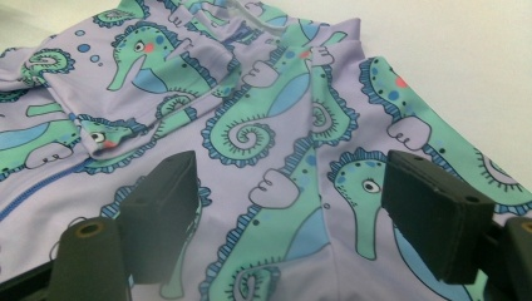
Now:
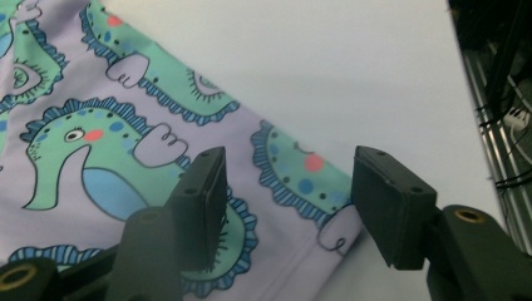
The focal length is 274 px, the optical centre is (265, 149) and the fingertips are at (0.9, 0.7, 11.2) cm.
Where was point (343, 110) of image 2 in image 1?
out of view
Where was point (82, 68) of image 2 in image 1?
[371, 121]
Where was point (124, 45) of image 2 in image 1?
[408, 107]
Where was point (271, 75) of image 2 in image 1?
out of view
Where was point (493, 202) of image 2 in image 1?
out of view
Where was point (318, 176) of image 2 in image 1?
out of view
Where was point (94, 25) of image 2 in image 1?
[377, 80]
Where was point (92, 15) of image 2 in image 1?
[377, 71]
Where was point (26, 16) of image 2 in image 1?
[322, 61]
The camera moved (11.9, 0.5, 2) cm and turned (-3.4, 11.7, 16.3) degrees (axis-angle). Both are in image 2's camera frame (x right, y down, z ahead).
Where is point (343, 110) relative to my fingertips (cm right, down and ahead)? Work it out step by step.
In image 1: out of view, so can't triangulate
Depth ≈ 14.3 cm
Right of the camera = (x − centre x) × depth / focal length = (343 − 265) × 14.3 / 274 = 4.1 cm
Down from the camera = (y − centre y) × depth / focal length = (110 − 149) × 14.3 / 274 = -2.0 cm
Offset = (right, down, depth) − fingertips = (4.1, -2.0, 14.3) − (0.9, 0.7, 11.2) = (3.2, -2.7, 3.1) cm
Is that point where the fingertips would close? no
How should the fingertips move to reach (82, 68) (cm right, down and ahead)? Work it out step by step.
In image 1: (371, 121)
Lens distortion: small
Corrected for the turn = (371, 121) rotated by (3.4, -11.7, -16.3) degrees = (298, 87)
Shift in x = 298 − 82 = 216 px
Pixels from centre = 298 − 265 = 33 px
Depth = (focal length × move right − pixels from centre × move ahead) / shift = (274 × 11.9 − 33 × 2) / 216 = (3260.6 − 66) / 216 = 3194.6 / 216 = 14.8 cm
Right of the camera ≈ -10.0 cm
Down from the camera ≈ -4.5 cm
Offset = (right, down, depth) − fingertips = (-10.0, -4.5, 14.8) − (0.9, 0.7, 11.2) = (-10.9, -5.2, 3.6) cm
Is that point where the fingertips would close? no
